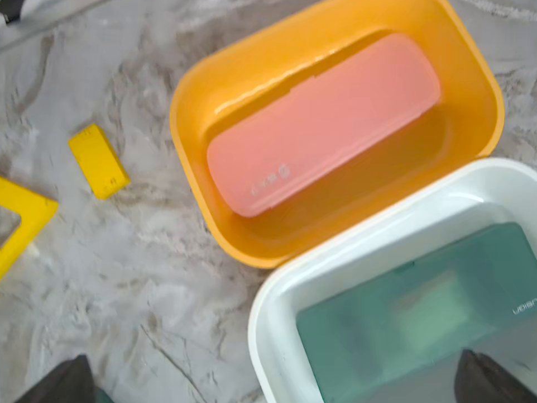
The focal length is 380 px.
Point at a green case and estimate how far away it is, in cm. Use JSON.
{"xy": [394, 325], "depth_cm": 29.7}
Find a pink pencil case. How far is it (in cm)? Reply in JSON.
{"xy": [342, 110], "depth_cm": 33.2}
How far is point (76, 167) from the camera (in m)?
0.351
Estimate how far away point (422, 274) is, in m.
0.301
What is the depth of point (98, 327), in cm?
32.4
